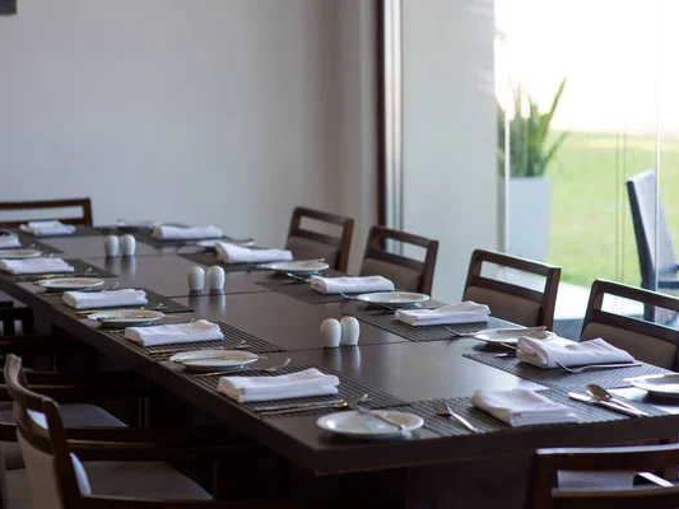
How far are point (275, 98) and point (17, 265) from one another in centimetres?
269

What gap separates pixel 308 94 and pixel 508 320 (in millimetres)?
3254

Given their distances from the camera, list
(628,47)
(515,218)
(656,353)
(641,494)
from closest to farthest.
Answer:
1. (641,494)
2. (656,353)
3. (628,47)
4. (515,218)

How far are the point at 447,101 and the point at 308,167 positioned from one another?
961mm

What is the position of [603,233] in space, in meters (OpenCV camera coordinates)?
(1.11, -0.09, 4.84)

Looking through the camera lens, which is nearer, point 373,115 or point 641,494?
point 641,494

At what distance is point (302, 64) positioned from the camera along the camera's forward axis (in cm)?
637

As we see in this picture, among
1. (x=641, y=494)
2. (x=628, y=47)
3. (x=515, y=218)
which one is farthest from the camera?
(x=515, y=218)

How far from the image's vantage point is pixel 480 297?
3.53m

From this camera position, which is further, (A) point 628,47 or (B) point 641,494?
(A) point 628,47

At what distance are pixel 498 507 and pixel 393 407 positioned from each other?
0.36 meters

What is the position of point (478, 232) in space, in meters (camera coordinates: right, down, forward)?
(0.70, -0.11, 5.77)

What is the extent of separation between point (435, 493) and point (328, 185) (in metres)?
4.23

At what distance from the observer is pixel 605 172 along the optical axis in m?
4.82

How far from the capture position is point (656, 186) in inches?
179

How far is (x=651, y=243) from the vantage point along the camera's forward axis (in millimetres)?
4577

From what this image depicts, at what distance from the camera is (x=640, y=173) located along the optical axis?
15.2 feet

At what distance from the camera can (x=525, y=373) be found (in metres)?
2.45

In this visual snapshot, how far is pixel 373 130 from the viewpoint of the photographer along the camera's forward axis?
20.3 ft

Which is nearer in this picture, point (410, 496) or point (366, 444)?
point (366, 444)

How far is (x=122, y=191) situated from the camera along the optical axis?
240 inches

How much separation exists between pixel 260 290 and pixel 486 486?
1.38 m

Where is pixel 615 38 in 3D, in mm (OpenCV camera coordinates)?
(1131, -883, 4707)
